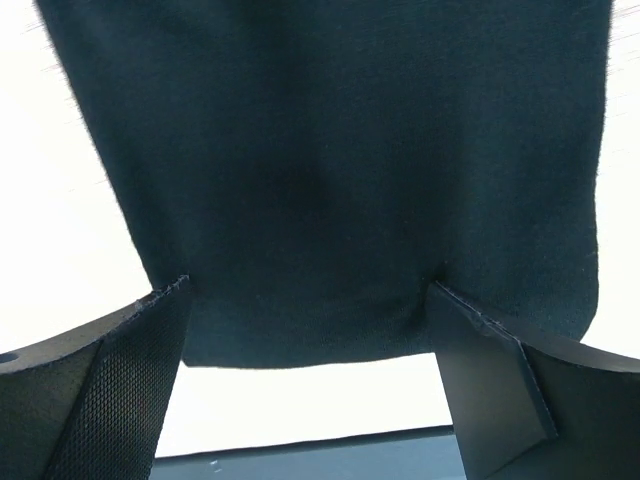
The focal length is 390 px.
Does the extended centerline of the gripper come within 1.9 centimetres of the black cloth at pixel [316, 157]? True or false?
false
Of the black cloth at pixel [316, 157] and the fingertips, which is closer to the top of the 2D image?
the black cloth at pixel [316, 157]
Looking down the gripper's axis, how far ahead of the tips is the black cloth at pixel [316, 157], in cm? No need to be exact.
2 centimetres
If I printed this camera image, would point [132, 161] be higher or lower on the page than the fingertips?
higher
